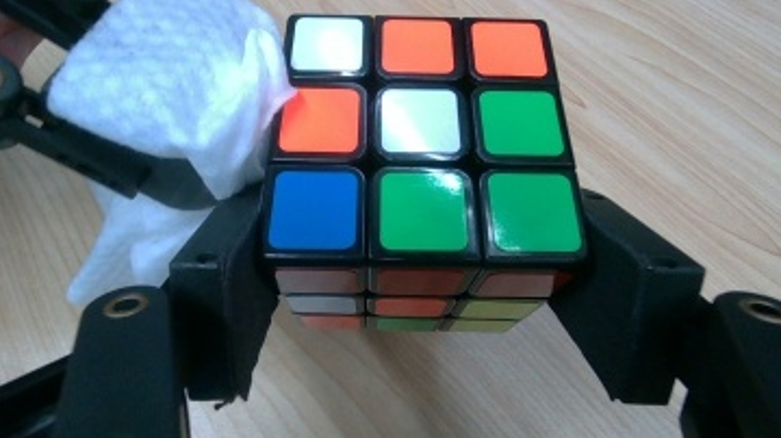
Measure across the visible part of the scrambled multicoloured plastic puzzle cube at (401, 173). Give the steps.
True size ≈ 4.8 cm
Endpoints: (267, 173), (573, 173)
Size in pixels = 573 − 267 = 306 px
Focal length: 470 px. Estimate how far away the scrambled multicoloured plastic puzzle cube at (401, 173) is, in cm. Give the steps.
Distance = focal length × true size / size in pixels = 470 × 4.8 / 306 = 7.4 cm
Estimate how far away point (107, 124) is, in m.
0.077
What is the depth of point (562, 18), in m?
0.261
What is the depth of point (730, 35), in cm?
25.3
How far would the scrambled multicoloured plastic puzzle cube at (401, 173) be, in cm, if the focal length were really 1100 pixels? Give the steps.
Distance = focal length × true size / size in pixels = 1100 × 4.8 / 306 = 17.3 cm
